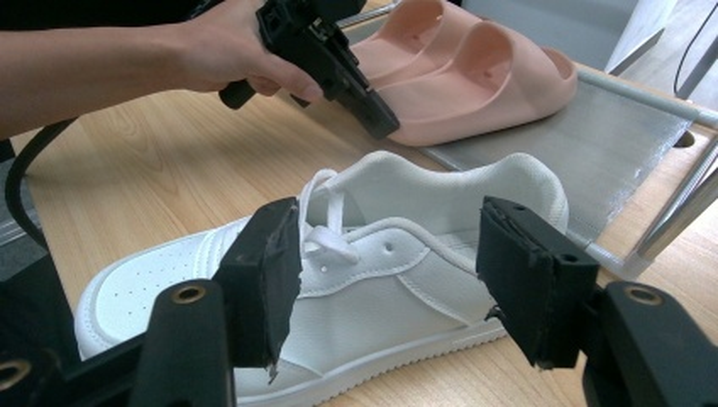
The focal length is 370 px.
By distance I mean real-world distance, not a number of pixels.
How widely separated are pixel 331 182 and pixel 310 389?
0.108 metres

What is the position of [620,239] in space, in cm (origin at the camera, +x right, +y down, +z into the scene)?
(20.5, 2.9, 28.5)

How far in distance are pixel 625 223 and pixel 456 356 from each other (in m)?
0.189

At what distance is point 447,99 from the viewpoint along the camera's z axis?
0.363m

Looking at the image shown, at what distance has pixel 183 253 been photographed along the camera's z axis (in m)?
0.203

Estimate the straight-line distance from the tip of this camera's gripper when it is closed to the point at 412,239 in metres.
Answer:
0.053

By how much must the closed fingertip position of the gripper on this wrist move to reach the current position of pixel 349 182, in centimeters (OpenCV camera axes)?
(-1.3, -1.7, 8.3)

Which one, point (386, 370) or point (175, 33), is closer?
point (386, 370)

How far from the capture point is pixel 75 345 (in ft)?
0.986

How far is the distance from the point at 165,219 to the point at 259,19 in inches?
6.87

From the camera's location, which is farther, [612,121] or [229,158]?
[612,121]

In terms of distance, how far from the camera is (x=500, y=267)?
90 mm

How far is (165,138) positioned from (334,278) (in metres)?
0.301

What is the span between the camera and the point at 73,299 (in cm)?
25.5

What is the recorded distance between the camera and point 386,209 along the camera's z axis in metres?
0.220

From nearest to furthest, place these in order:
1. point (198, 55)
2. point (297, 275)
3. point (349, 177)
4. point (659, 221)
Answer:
point (297, 275)
point (349, 177)
point (198, 55)
point (659, 221)

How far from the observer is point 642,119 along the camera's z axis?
0.387 meters

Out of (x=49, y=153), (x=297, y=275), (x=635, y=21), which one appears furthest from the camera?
(x=635, y=21)

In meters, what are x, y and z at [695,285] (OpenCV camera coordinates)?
(0.236, 0.058, 0.256)

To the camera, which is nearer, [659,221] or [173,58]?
[173,58]

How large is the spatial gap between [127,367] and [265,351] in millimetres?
24

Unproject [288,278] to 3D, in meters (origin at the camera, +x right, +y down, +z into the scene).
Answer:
(-0.017, 0.018, 0.090)

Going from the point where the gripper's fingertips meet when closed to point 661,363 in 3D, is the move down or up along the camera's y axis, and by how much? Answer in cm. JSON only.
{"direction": "down", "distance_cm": 1.6}

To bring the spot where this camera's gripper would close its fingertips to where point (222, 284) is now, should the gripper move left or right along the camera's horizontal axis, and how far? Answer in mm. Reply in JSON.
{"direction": "left", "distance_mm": 35}

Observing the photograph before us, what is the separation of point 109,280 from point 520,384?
239 mm

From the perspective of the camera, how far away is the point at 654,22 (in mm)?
1709

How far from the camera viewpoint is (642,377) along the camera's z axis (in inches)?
2.06
